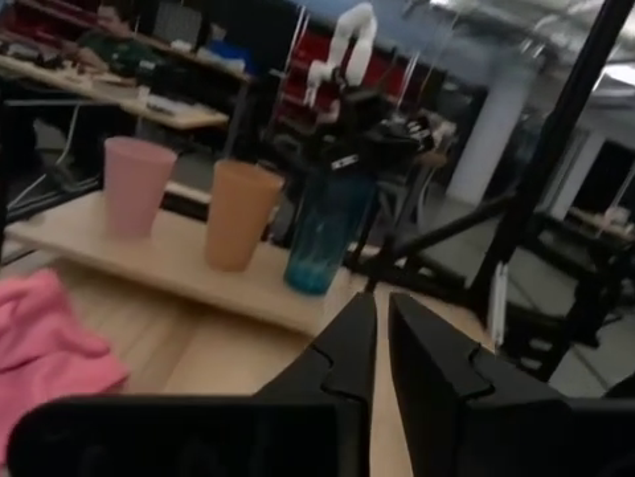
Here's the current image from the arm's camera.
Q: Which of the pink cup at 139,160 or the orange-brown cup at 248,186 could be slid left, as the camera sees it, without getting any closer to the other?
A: the pink cup
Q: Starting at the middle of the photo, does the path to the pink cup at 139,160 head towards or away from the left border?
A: towards
